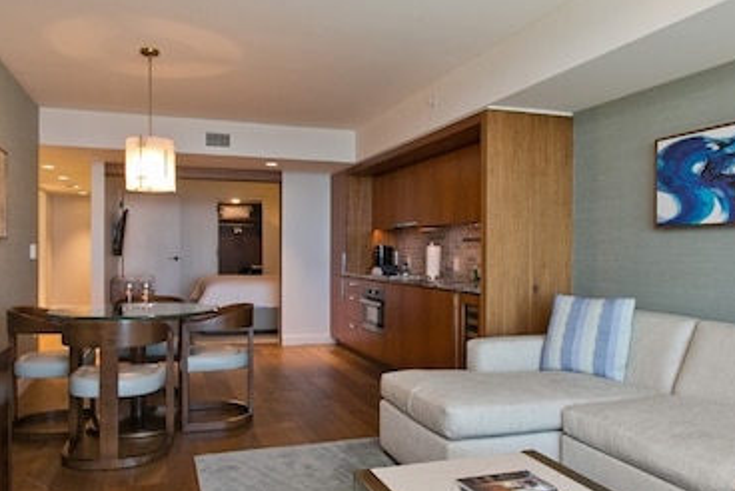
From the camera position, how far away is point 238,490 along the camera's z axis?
2.89 metres

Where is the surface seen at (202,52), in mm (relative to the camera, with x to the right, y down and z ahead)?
(-1066, -1244, 3859)

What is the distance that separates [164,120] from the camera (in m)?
5.68

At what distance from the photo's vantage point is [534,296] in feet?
13.5

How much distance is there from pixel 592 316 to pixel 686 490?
1.37m

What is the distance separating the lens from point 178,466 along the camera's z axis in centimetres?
324

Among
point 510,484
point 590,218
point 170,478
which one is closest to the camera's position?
point 510,484

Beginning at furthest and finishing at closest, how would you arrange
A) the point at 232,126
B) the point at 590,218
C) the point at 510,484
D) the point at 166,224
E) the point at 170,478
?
1. the point at 166,224
2. the point at 232,126
3. the point at 590,218
4. the point at 170,478
5. the point at 510,484

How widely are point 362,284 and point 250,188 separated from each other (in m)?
4.61

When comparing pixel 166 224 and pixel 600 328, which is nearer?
pixel 600 328

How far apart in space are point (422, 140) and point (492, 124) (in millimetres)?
1036

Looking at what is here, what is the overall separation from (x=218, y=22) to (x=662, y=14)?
2.28 metres

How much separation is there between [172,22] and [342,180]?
385 centimetres

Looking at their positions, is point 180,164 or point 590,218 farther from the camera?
point 180,164

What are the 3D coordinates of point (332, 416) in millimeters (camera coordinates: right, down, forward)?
(-250, 1221, 4215)

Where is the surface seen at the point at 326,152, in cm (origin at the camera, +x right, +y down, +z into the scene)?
(-44, -99, 639)

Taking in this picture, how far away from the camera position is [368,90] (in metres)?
4.86

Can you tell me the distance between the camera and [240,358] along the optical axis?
159 inches

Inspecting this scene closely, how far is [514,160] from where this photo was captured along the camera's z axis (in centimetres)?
407

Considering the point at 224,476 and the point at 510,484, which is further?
the point at 224,476

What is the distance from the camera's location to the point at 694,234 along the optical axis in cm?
332

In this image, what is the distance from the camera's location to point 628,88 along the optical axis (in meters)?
3.56

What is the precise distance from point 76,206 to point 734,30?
34.0 feet
